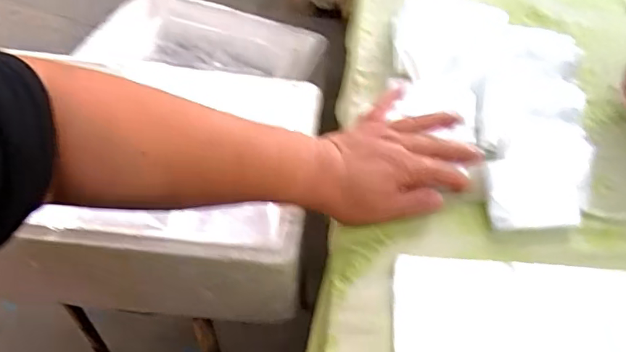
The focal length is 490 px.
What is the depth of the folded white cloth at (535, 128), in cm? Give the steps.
Edge pixels: (521, 25), (545, 229)
Actual span ≈ 20.9 cm
Span in the image = √((545 - 521)² + (229 - 25)²) = 205 px
Depth = focal length × actual span / span in the image = 490 × 20.9 / 205 = 50.0 cm
